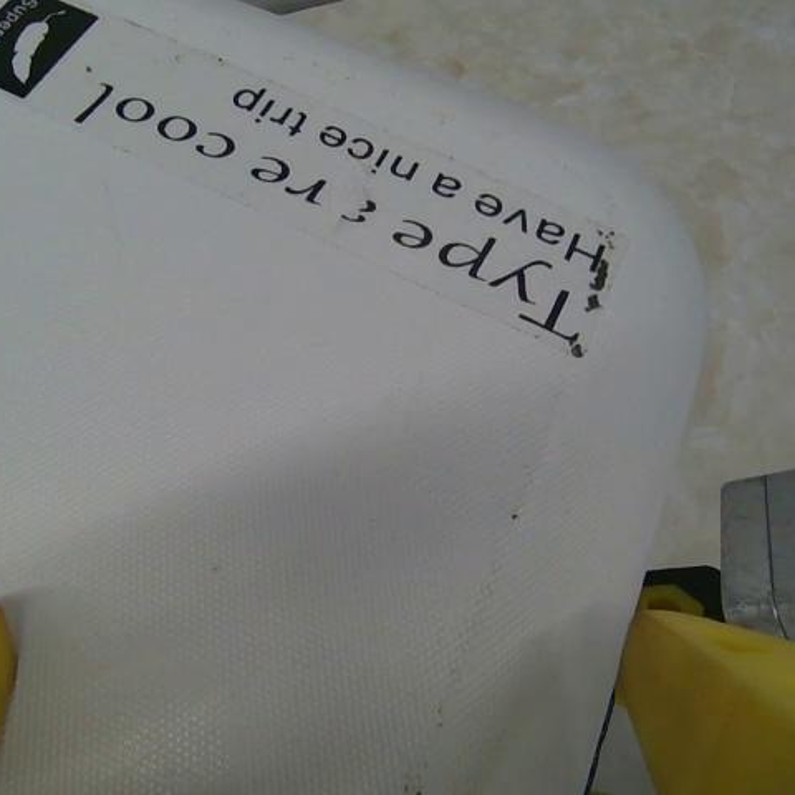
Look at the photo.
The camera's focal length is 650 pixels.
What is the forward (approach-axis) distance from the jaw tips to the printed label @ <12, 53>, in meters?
0.083
